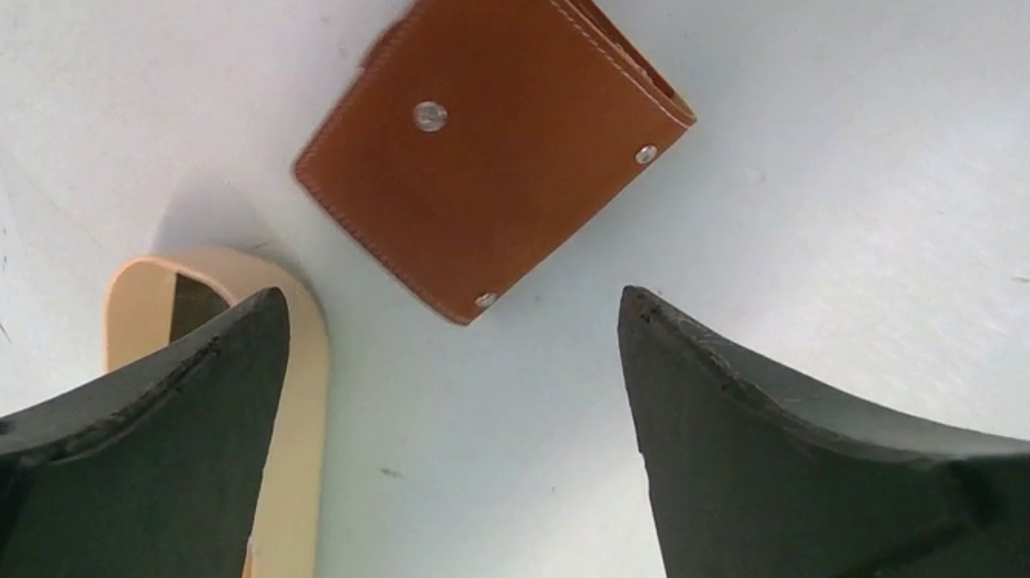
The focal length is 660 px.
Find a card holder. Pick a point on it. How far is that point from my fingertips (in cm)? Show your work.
Where the fingertips would meet: pixel (452, 303), depth ≈ 14.9 cm
Card holder: pixel (508, 113), depth ≈ 19.8 cm
Ahead = object depth - fingertip depth = 19.8 - 14.9 = 4.9 cm
Right of the fingertips ≈ 1.6 cm
Down from the fingertips ≈ -5.1 cm
Straight-line distance = √(ahead² + right² + down²) = √(4.9² + 1.6² + (-5.1)²) = 7.3 cm
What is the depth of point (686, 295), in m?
0.205
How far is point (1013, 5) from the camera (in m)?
0.157
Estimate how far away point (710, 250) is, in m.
0.200
